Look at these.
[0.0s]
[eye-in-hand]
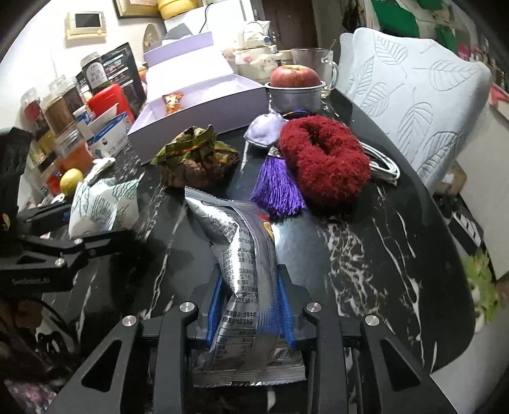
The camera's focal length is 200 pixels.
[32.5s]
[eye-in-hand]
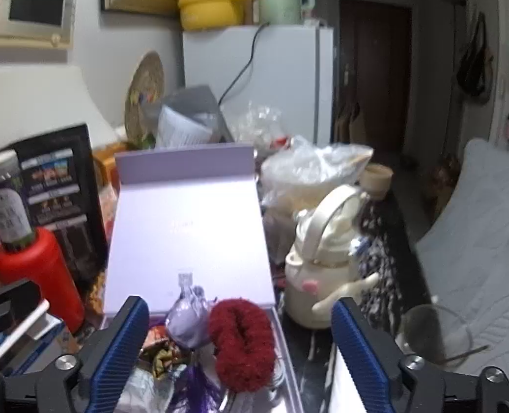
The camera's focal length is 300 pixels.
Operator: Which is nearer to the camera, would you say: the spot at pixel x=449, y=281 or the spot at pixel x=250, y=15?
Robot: the spot at pixel x=449, y=281
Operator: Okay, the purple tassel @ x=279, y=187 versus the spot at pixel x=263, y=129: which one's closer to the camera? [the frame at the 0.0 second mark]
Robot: the purple tassel @ x=279, y=187
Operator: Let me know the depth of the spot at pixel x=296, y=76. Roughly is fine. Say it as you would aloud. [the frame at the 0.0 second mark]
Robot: nine inches
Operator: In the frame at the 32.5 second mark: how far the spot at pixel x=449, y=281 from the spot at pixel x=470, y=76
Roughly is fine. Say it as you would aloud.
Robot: sixty-six inches
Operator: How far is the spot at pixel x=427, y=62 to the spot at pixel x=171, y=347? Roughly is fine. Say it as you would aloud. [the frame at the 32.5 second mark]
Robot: one hundred forty-four inches
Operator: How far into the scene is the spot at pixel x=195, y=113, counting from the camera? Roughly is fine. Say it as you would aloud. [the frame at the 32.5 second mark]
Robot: twenty-three inches
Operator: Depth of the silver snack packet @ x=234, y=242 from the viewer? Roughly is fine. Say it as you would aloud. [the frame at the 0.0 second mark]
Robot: four inches
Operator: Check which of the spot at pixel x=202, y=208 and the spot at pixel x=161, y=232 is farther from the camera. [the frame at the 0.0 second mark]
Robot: the spot at pixel x=161, y=232
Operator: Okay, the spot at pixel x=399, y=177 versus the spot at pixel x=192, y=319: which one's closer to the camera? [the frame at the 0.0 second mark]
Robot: the spot at pixel x=192, y=319
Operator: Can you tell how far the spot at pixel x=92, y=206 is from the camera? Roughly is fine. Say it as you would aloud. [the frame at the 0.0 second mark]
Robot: four inches
